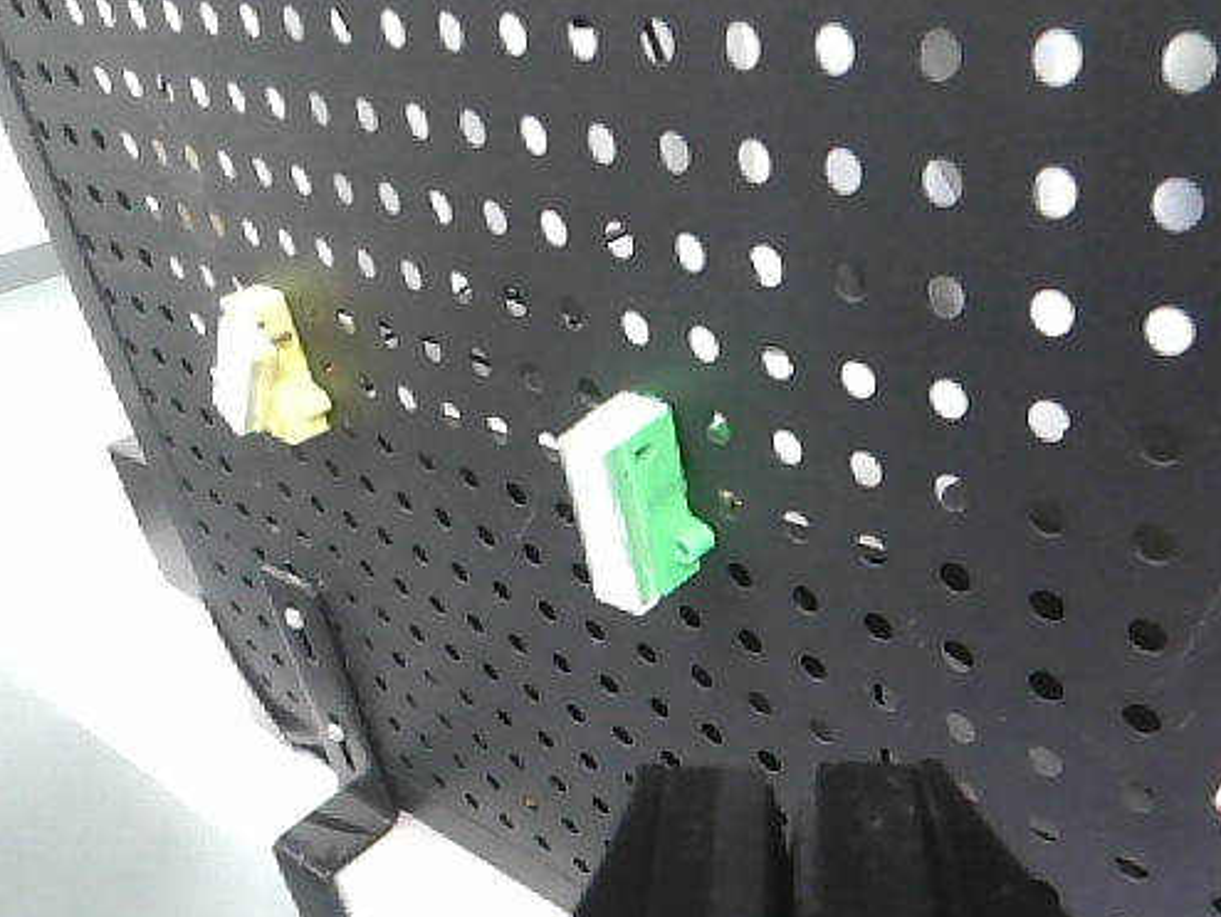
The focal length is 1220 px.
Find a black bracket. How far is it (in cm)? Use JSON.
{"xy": [352, 821], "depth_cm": 41.4}
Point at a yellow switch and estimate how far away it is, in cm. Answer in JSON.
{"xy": [263, 389], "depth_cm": 29.5}
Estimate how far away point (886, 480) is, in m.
0.21
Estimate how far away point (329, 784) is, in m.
0.44
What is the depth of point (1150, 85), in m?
0.15
